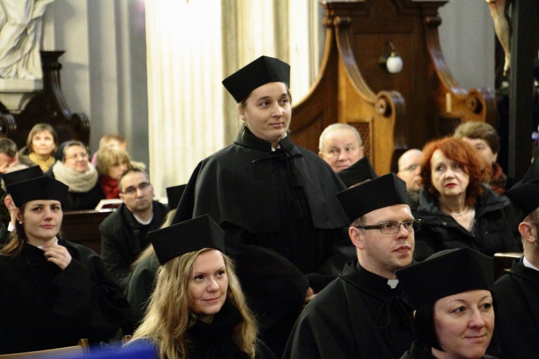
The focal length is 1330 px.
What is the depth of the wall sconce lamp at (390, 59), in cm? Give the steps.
Opposite edges: (385, 44), (401, 70)
True size ≈ 28.8 cm
Apparent size = √((401 − 385)² + (70 − 44)²) = 31 px
Depth = focal length × true size ÷ apparent size = 1330 × 28.8 ÷ 31 = 1235.6 cm
